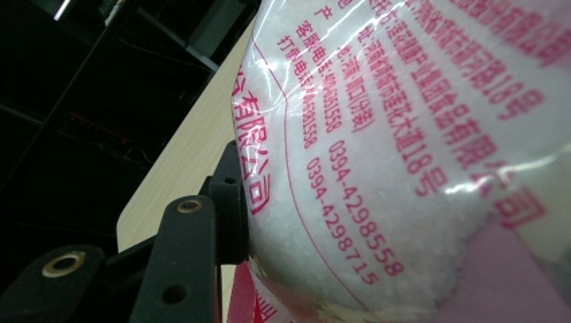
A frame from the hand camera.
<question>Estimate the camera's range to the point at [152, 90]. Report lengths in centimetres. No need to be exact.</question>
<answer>146 centimetres</answer>
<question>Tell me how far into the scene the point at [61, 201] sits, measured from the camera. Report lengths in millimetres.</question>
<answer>1247 millimetres</answer>
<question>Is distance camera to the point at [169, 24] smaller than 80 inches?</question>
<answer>yes</answer>
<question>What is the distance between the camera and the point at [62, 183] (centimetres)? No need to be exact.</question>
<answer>126 centimetres</answer>
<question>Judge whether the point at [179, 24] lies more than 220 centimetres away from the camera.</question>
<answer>no</answer>
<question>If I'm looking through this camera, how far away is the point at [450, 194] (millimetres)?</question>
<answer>47 millimetres</answer>
